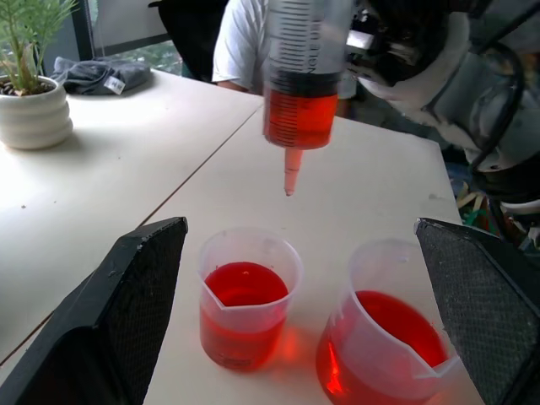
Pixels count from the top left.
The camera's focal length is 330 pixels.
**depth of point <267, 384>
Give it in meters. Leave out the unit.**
0.256

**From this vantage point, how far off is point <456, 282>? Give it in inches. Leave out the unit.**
3.2

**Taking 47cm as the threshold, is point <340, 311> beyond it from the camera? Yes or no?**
No

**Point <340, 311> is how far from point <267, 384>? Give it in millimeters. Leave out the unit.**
86

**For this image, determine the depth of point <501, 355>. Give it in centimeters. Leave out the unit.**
6.3

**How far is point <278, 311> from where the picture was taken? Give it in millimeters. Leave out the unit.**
232

